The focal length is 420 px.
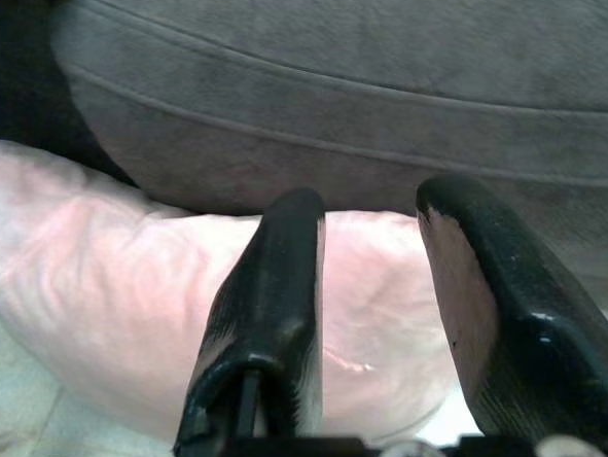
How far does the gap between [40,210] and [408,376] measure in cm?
28.7

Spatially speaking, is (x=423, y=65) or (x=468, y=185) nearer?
(x=468, y=185)

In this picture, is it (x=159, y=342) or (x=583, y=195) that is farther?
(x=159, y=342)

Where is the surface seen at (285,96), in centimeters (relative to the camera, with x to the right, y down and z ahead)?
(-1.0, -7.1, 22.0)

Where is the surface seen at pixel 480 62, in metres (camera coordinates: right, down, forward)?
(0.085, -0.080, 0.193)

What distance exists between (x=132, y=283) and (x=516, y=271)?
0.873 ft

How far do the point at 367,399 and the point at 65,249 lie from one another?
0.237 m

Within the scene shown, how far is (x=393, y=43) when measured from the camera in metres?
0.196

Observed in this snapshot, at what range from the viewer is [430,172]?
0.785ft

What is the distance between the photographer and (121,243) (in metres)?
0.288

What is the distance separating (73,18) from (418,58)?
18.2 cm

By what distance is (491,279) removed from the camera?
0.061 meters

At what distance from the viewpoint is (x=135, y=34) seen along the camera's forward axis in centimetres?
21.7

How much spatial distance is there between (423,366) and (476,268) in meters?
0.253

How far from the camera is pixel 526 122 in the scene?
0.669ft

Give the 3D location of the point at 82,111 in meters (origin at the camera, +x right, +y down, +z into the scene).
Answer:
(-0.138, -0.073, 0.258)

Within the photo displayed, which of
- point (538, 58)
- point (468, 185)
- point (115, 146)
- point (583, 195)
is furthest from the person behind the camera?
point (115, 146)

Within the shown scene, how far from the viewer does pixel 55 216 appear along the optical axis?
29.8 centimetres

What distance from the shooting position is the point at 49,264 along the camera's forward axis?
0.291 m

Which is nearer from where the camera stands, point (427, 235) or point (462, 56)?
point (427, 235)

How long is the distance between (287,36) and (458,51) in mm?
83

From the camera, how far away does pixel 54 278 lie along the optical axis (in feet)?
0.950

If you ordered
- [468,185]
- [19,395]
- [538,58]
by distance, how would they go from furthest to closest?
[19,395]
[538,58]
[468,185]
